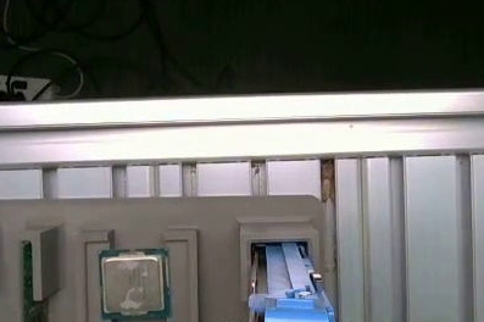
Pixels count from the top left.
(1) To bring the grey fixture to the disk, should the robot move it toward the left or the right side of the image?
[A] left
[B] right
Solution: [B]
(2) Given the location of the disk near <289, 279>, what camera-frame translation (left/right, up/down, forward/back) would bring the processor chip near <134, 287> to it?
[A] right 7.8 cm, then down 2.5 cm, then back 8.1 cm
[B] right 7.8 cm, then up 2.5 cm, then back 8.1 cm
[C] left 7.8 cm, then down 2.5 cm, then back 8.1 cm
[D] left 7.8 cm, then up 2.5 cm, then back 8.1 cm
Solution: [B]
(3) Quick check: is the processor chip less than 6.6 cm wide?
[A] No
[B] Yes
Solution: [B]
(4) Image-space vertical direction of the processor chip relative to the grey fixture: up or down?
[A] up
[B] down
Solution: [B]
